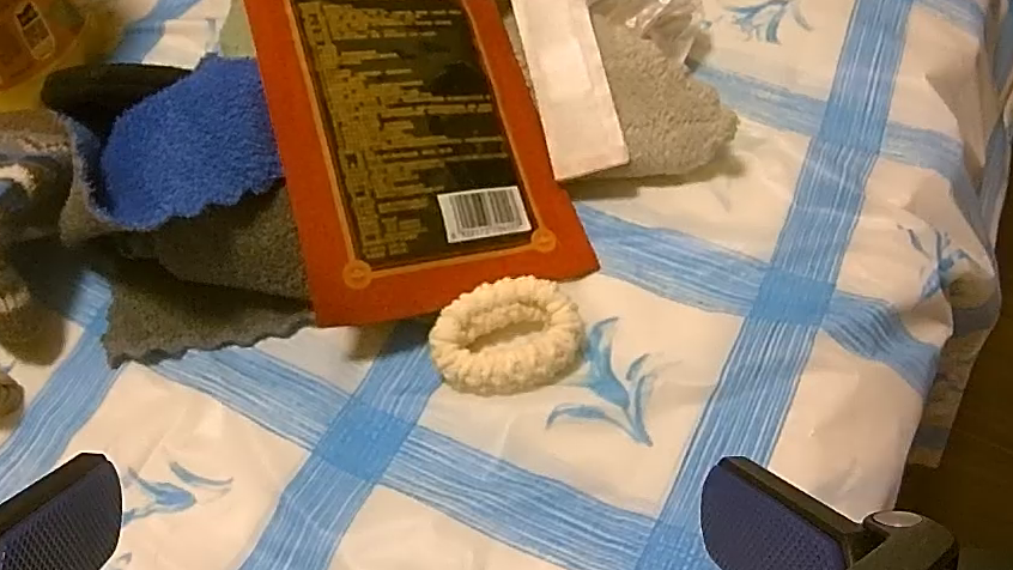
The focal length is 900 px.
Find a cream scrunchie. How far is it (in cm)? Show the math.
Position in the image: (507, 339)
Opposite edges: (431, 358), (581, 316)
Apparent size = √((581 - 431)² + (358 - 316)²) = 156 px
Physical size ≈ 5.4 cm
Depth = focal length · physical size / apparent size = 900 · 5.4 / 156 = 31.2 cm
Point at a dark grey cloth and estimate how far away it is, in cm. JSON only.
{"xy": [195, 298], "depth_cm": 34.6}
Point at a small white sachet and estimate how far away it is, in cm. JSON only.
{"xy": [566, 67], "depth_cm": 35.0}
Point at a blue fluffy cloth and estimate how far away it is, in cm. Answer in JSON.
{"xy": [184, 140], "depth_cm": 30.8}
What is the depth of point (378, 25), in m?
0.343
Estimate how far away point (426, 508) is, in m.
0.287
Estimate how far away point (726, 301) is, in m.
0.315
